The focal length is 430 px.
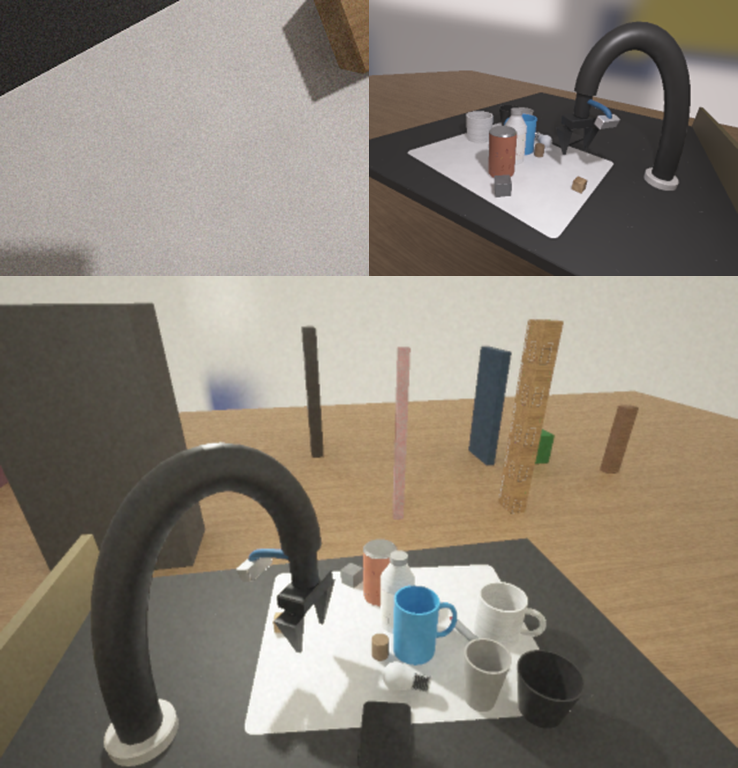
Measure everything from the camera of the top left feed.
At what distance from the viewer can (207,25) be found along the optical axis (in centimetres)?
15.6

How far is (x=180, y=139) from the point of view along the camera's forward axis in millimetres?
166

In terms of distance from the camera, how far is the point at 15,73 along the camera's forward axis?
165 mm

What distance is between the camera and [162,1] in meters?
0.156

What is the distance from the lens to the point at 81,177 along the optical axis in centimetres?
17.2

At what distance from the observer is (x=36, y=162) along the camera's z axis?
0.172m

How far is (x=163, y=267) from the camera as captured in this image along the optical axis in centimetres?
17.8

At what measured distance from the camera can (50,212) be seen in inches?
6.94

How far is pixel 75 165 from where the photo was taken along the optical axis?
0.561ft
